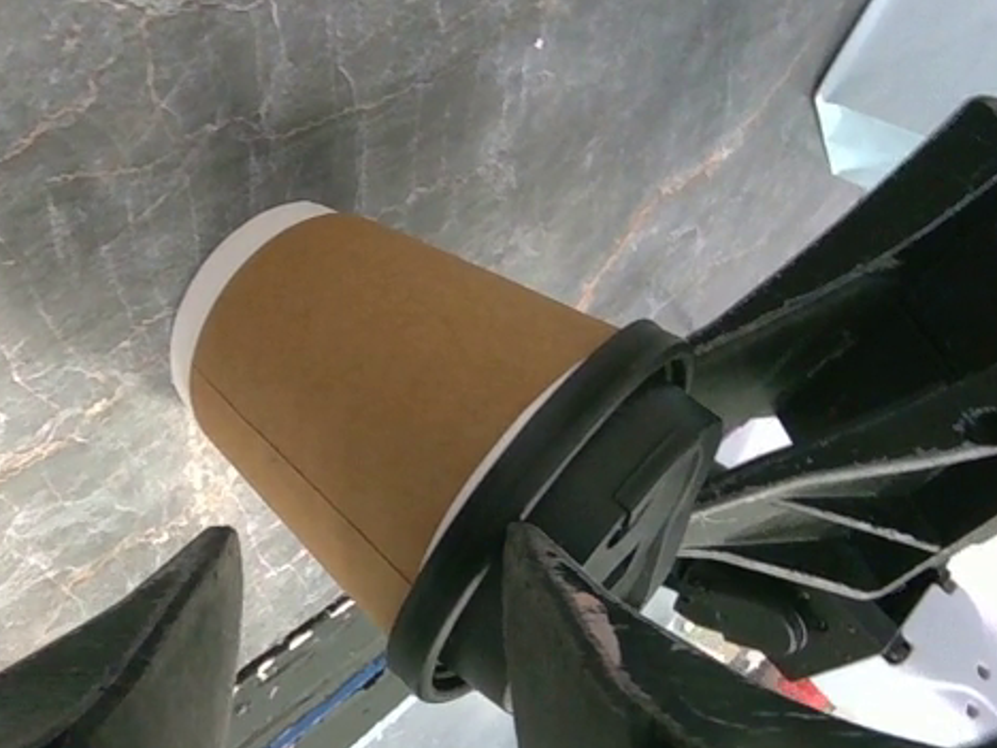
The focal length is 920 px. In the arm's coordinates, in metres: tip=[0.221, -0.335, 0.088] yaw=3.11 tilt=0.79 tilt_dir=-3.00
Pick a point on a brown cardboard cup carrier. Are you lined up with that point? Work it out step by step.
Brown cardboard cup carrier: at (367, 359)
Where the gripper would land if lowered straight down: (89, 321)
Gap right in the picture ≈ 0.030 m
Gap up in the picture ≈ 0.003 m
Picture right, in the arm's axes = (cos(yaw), sin(yaw)) = (cos(3.11), sin(3.11)) = (-1.000, 0.032)
Picture up, in the arm's axes = (-sin(yaw), cos(yaw)) = (-0.032, -1.000)
Move = gap right × picture right + gap up × picture up = 0.030 × (-1.000, 0.032) + 0.003 × (-0.032, -1.000) = (-0.030, -0.002) m
New position = tip + move = (0.221, -0.335) + (-0.030, -0.002) = (0.191, -0.337) m
Distance to move = √((-0.030)² + (-0.002)²) = 0.030 m
Lined up (within 0.02 m)? 0.030 ≥ 0.02, so no
